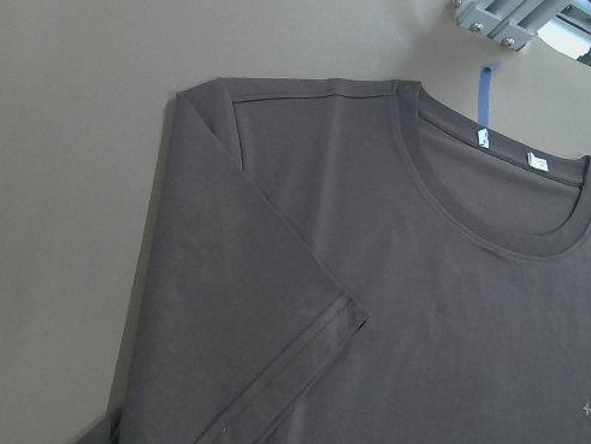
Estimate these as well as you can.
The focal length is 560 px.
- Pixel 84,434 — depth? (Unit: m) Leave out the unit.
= 0.264
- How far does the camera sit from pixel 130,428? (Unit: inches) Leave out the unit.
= 10.5
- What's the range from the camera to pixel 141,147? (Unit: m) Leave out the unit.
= 0.327
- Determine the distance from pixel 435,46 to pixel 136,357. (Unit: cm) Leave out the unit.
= 33.2
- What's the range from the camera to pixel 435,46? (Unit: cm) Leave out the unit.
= 45.3
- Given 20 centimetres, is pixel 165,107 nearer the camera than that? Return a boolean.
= False
